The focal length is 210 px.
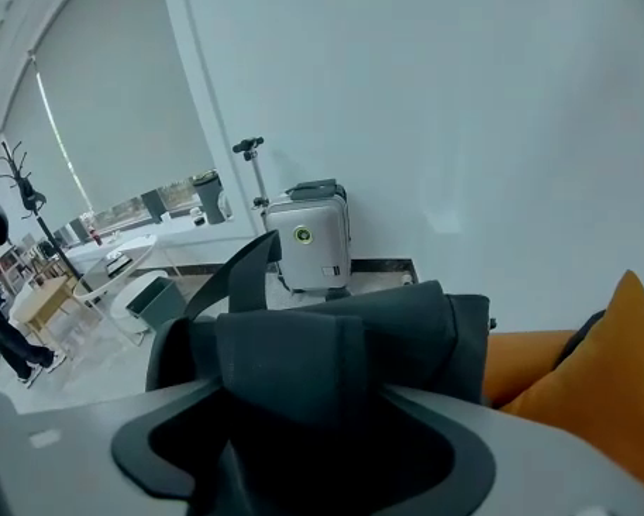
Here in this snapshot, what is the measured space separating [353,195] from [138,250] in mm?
1286

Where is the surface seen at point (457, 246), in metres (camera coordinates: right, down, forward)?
(0.594, -0.064, 0.870)

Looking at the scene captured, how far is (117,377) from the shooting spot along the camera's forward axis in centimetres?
81.7

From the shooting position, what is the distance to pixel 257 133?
943mm

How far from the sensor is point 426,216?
995mm

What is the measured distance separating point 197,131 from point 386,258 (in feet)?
4.361

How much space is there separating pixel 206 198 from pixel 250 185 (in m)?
0.322

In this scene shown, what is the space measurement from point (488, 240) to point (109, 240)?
292.1 centimetres

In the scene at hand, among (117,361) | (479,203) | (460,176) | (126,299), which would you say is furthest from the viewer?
(126,299)

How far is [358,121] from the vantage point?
0.865m

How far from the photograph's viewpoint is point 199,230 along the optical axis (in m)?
1.302

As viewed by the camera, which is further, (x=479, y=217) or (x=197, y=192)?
(x=197, y=192)

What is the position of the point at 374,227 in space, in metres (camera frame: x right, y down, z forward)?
(0.280, -0.165, 1.144)

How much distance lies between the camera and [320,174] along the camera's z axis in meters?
1.021

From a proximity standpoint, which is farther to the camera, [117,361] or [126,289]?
[126,289]

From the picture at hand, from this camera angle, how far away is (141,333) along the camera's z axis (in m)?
1.069

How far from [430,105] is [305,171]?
0.635 metres

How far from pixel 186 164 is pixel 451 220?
152.2cm

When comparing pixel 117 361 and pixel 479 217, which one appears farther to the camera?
pixel 117 361

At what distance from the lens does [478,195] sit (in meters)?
0.676

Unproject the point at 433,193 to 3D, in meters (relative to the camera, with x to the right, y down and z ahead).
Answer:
(0.537, -0.316, 0.975)

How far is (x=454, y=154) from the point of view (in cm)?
82.9

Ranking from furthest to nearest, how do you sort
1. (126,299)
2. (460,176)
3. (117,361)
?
(126,299) → (117,361) → (460,176)
